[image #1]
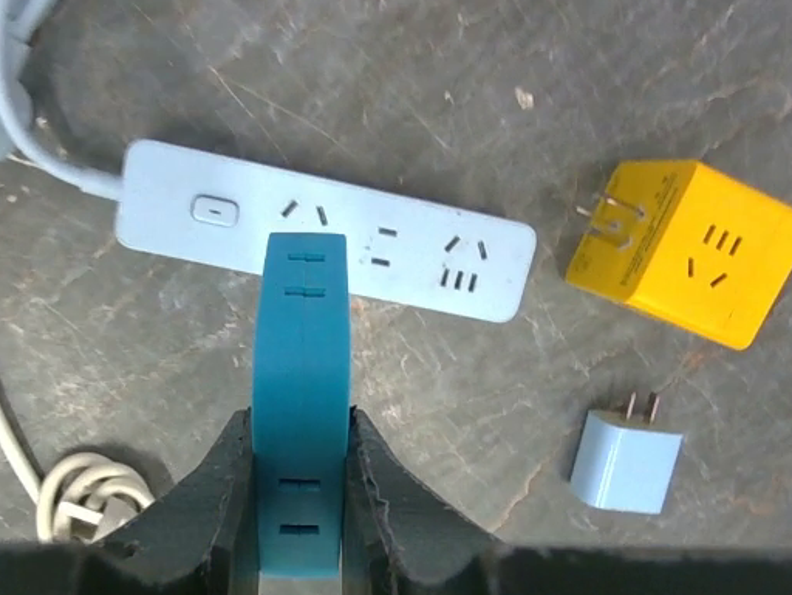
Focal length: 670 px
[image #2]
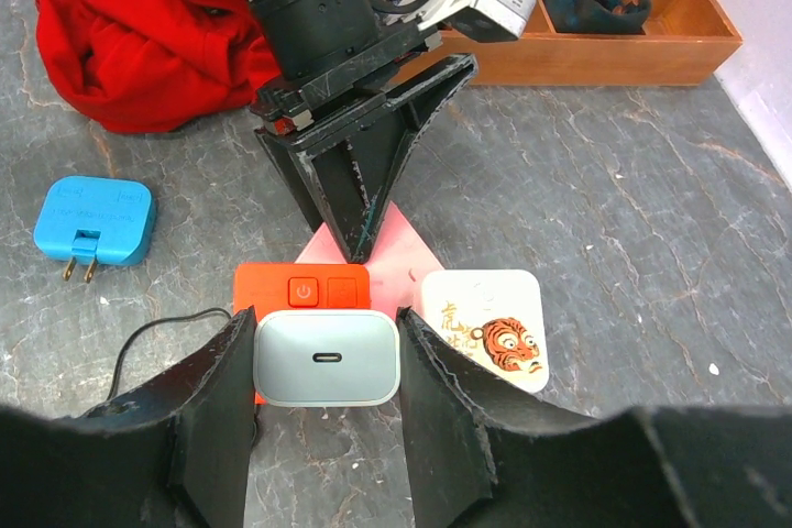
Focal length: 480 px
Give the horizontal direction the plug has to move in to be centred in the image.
right
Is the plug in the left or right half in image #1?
right
